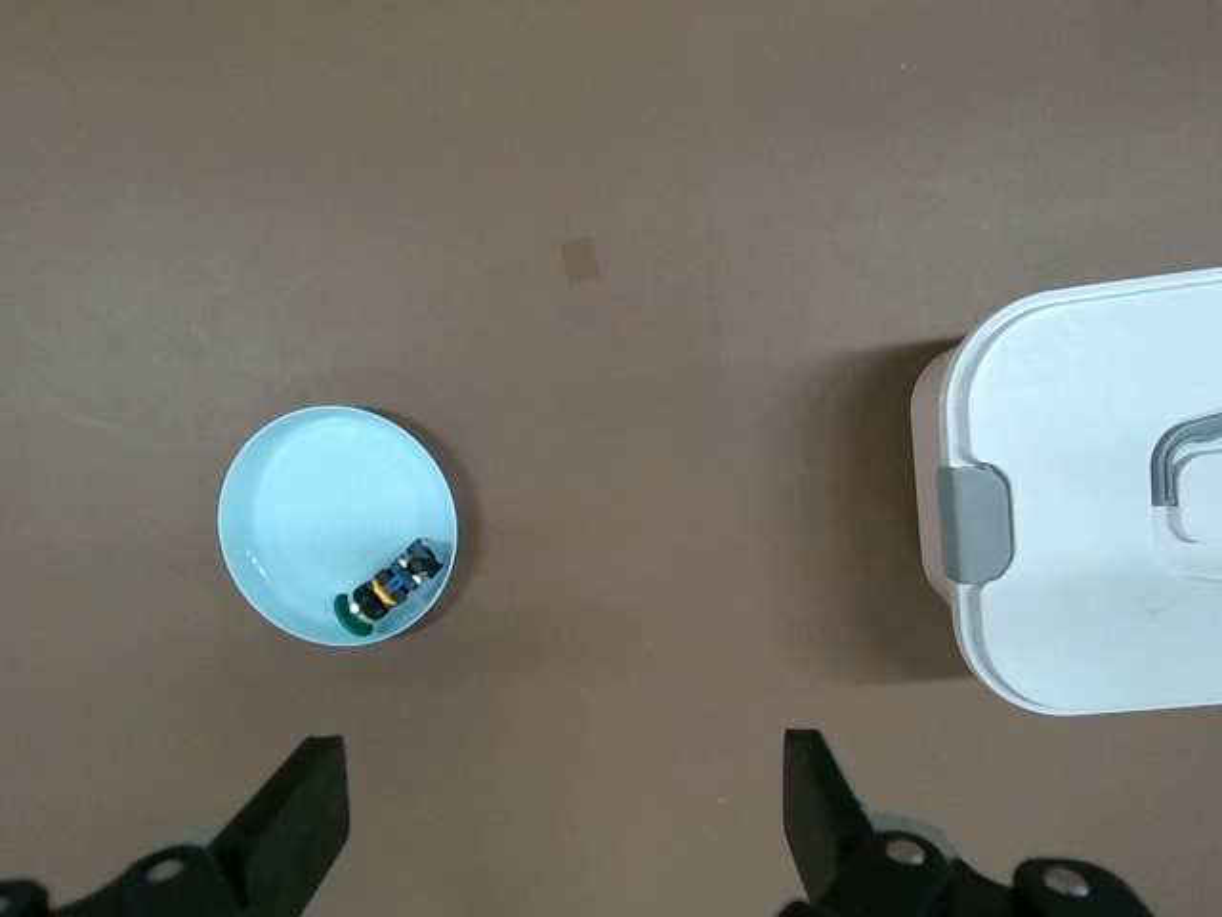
width of the blue plate at (333, 488) - 18 cm
